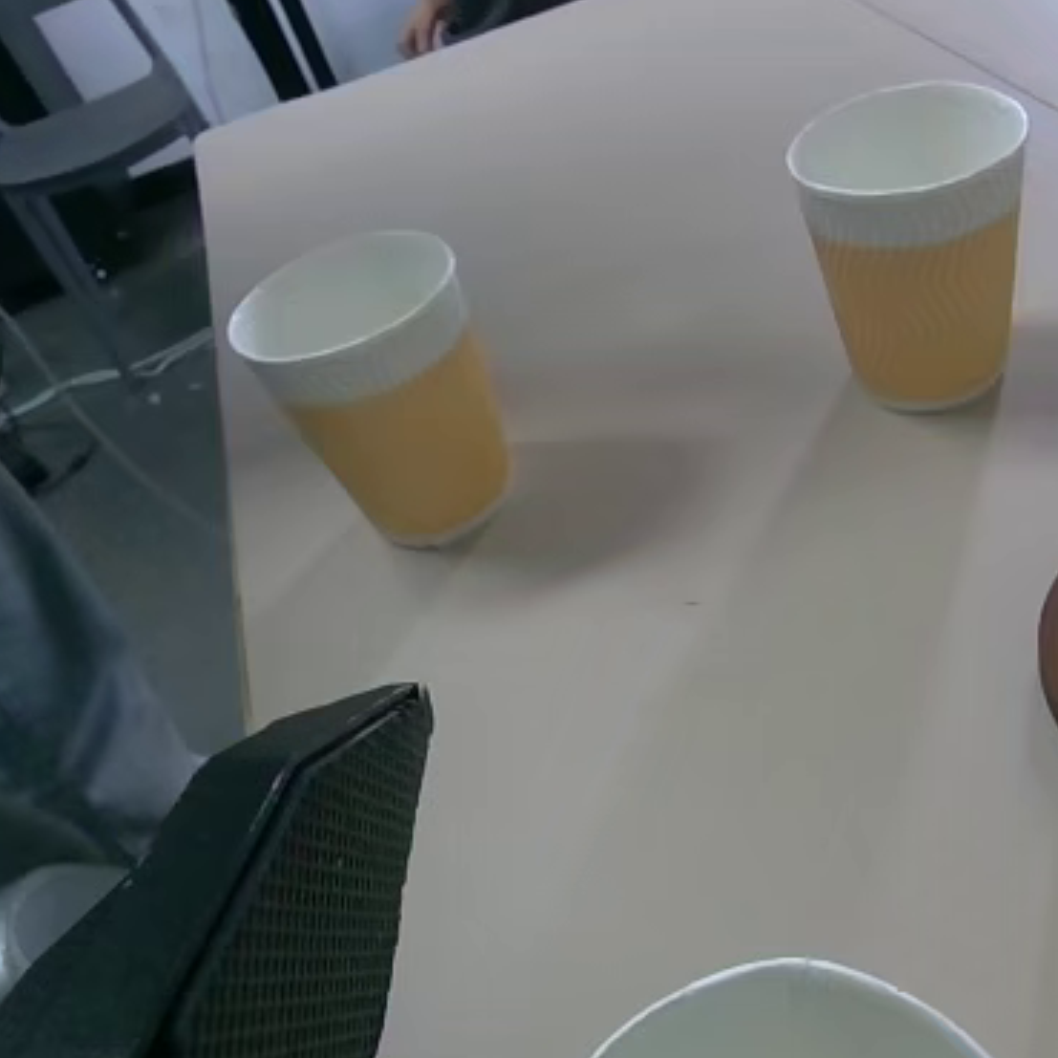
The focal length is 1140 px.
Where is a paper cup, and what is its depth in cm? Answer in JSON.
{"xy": [907, 161], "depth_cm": 36.8}
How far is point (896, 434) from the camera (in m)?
0.375
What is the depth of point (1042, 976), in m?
0.241
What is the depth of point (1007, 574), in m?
0.321
